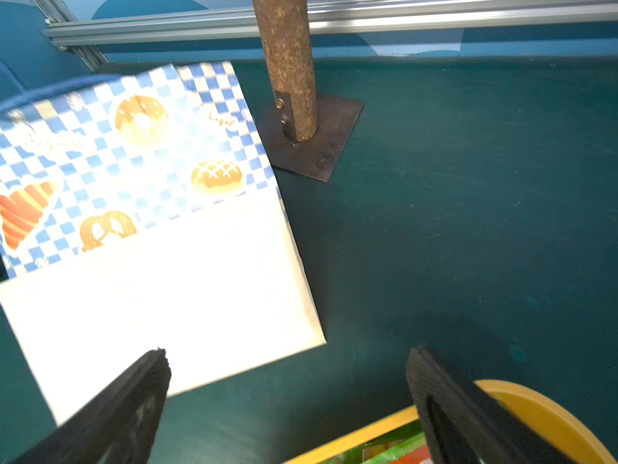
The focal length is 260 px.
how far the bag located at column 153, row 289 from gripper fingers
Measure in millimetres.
171 mm

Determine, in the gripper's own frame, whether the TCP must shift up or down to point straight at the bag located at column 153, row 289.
down

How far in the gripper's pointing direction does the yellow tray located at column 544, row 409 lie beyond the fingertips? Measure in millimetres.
29 mm

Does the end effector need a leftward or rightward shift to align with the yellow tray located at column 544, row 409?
right

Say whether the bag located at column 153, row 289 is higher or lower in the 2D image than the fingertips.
higher

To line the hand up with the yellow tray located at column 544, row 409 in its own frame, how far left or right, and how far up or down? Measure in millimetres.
right: 152 mm, down: 72 mm

